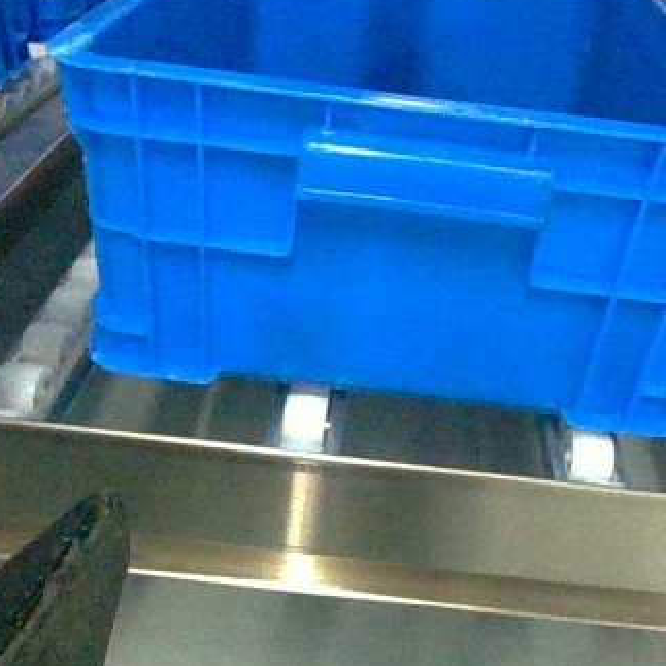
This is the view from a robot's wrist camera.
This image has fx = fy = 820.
What is the depth gap between the gripper fingertips and the blue plastic crate at pixel x=429, y=194, along the approach direction only (metres)?
Answer: 0.240 m
